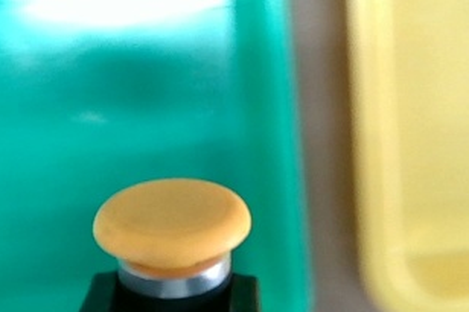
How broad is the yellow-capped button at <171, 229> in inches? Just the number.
1.5
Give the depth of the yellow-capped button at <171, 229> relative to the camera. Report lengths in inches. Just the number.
5.5
